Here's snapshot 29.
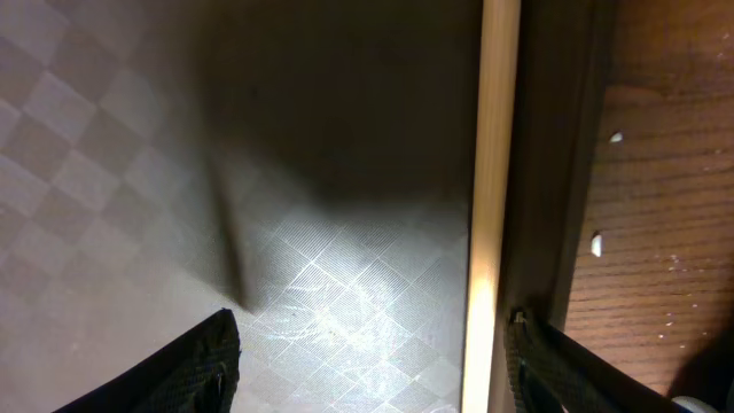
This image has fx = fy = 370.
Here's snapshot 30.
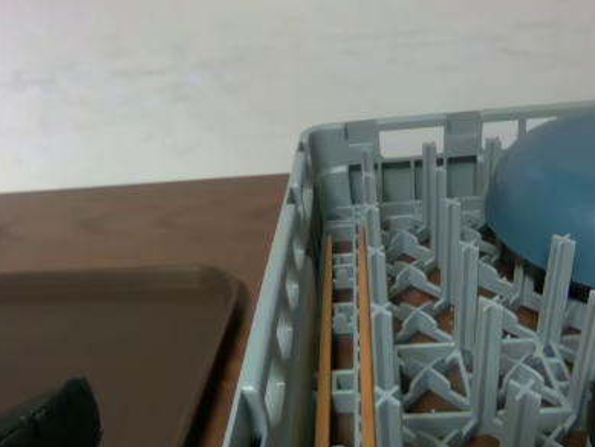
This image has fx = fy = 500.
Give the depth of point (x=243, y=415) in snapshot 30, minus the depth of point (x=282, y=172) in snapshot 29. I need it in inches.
3.8 inches
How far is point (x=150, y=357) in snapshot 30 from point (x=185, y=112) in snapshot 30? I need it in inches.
13.0 inches
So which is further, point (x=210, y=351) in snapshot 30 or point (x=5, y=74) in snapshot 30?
Point (x=5, y=74) in snapshot 30
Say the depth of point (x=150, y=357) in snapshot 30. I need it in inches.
14.3 inches
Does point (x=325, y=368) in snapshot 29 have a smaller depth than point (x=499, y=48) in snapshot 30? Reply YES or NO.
YES
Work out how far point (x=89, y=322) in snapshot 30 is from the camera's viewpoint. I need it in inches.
16.2 inches
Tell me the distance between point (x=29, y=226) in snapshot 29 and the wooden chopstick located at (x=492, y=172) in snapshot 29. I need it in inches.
4.7 inches
